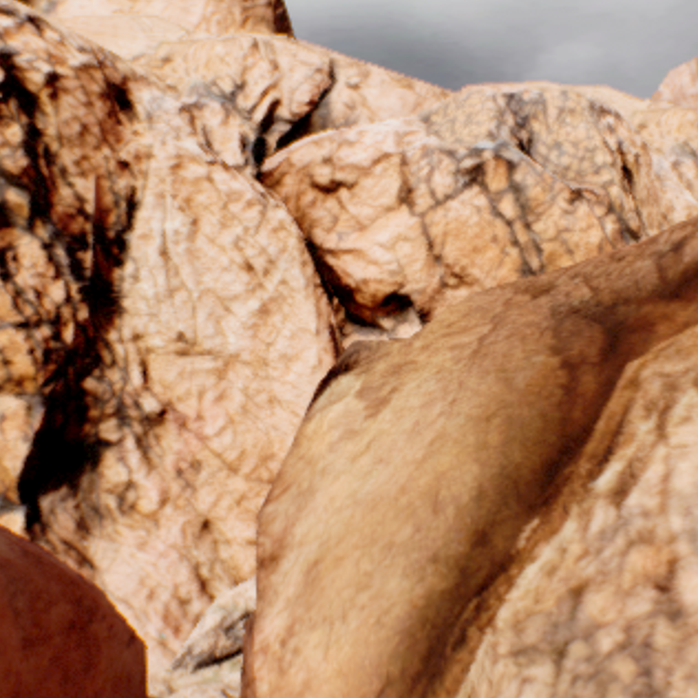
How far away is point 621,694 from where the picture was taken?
12.0 ft

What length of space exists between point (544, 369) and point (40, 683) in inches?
220

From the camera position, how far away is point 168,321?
94.4ft

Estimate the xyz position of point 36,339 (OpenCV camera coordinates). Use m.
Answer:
(-9.63, -0.39, 23.78)

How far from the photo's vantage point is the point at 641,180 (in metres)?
39.0

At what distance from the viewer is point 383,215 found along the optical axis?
3440 centimetres

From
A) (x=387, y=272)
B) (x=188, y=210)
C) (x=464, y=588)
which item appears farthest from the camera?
(x=387, y=272)

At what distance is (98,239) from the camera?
27.7m

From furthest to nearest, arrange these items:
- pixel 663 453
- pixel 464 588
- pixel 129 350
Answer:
pixel 129 350
pixel 663 453
pixel 464 588

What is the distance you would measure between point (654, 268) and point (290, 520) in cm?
460

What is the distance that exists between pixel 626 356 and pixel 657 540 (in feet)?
7.31

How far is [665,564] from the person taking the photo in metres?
3.84

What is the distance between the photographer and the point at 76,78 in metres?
27.4

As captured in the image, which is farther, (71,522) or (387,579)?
(71,522)

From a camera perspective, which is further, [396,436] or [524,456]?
[396,436]

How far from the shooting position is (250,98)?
35296 mm

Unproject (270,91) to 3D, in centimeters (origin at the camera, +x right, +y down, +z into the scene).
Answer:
(-373, -1284, 3537)

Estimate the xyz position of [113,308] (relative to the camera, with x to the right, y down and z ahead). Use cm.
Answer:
(-857, -160, 2774)

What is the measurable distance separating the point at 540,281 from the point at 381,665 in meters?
5.40

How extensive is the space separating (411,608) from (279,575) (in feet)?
4.10

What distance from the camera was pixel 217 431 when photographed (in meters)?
28.2

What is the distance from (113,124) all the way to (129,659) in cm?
2469
